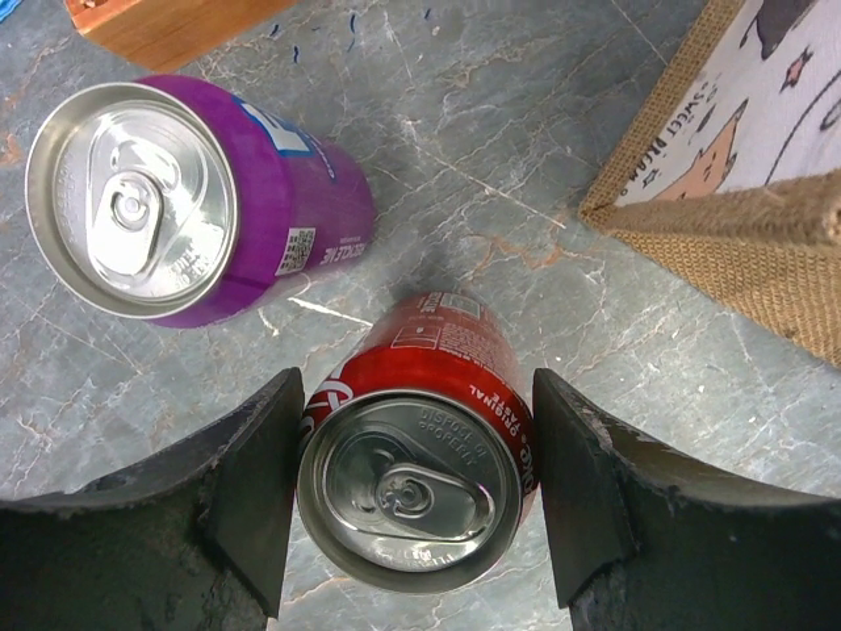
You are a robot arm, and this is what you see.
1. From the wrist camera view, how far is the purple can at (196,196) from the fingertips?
0.076 m
